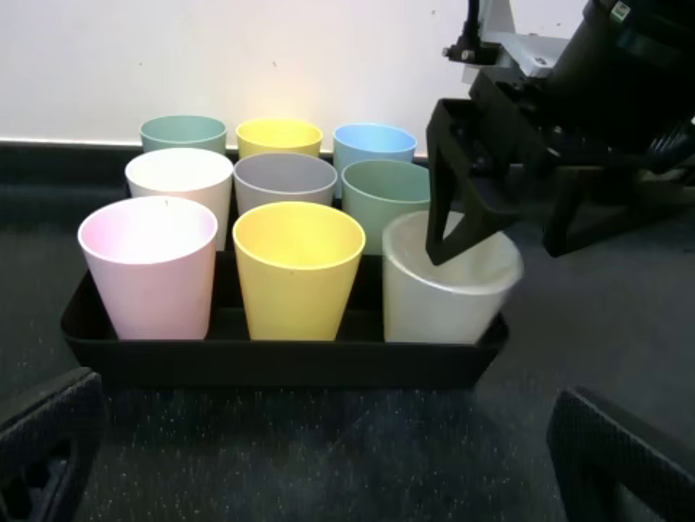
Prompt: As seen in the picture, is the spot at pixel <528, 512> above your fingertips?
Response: No.

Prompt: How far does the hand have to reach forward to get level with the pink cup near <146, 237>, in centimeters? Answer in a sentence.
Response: The approach depth from the fingertips to the pink cup near <146, 237> is about 18.7 centimeters.

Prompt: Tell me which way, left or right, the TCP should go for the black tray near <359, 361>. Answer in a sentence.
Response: Relative to my fingers, the black tray near <359, 361> is on my right.

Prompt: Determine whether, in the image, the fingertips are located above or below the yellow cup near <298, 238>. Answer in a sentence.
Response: The fingertips appear below the yellow cup near <298, 238> in the image.

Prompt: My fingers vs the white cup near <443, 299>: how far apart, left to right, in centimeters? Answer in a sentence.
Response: The off-center distance of the white cup near <443, 299> from the gripper centerline is 6.5 centimeters to the right.

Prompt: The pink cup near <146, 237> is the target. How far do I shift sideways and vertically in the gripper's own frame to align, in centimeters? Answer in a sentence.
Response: Aligning the claw with the pink cup near <146, 237> in gripper coordinates takes 10.8 centimeters to the left and 4.1 centimeters down.

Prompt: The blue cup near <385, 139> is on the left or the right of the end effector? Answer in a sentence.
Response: The blue cup near <385, 139> is positioned to the gripper's right.

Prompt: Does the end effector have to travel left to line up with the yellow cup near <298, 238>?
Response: Yes

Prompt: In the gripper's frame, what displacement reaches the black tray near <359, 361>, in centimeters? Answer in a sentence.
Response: The fingertips will meet the black tray near <359, 361> after a gripper-frame move of 2.3 centimeters to the right, 9.9 centimeters down and 14.9 centimeters forward.

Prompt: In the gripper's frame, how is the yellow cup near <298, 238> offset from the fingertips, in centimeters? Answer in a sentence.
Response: The fingertips will meet the yellow cup near <298, 238> after a gripper-frame move of 1.6 centimeters to the left, 4.6 centimeters down and 20.2 centimeters forward.

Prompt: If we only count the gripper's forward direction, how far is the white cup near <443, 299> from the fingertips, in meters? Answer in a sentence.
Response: Looking down the gripper's axis, the fingertips are behind the white cup near <443, 299> by 0.149 meters.

